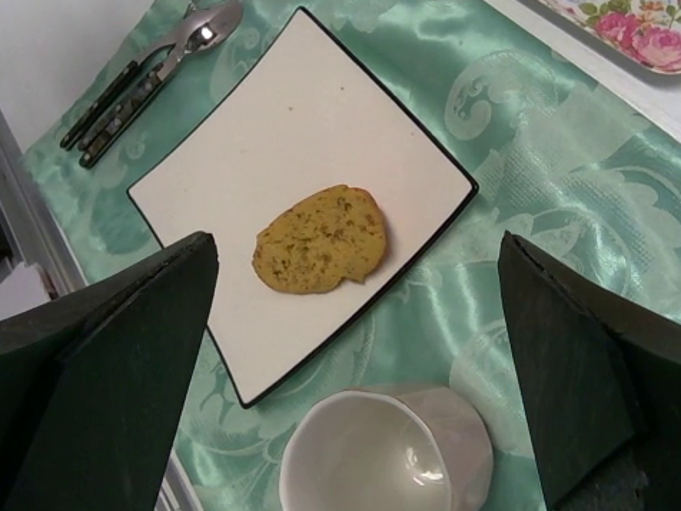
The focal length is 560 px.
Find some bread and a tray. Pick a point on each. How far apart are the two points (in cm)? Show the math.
Bread: pixel (328, 241), depth: about 36.2 cm
Tray: pixel (668, 15), depth: about 34.5 cm
Difference in the image plane: about 25.6 cm
Depth difference = 36.2 - 34.5 = 1.7 cm
Total distance = sqrt(difference in the image plane^2 + depth difference^2) = sqrt(25.6^2 + 1.7^2) = 25.7 cm
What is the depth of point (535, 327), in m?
0.119
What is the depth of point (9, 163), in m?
0.581
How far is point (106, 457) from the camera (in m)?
0.086
